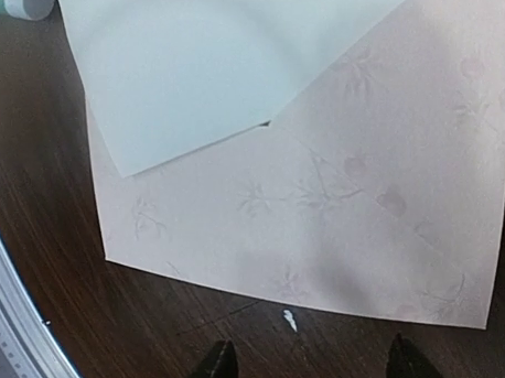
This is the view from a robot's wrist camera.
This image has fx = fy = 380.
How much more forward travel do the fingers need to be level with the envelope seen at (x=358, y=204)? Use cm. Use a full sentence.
Counting only the direction the gripper points, the envelope seen at (x=358, y=204) is ahead of the jaw tips by 3.6 cm.
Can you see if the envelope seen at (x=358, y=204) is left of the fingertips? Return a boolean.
false
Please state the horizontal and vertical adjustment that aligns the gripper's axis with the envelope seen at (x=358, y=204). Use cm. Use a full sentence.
To line the gripper up with the envelope seen at (x=358, y=204) in its own frame, it should move 1.4 cm right and 2.9 cm up.
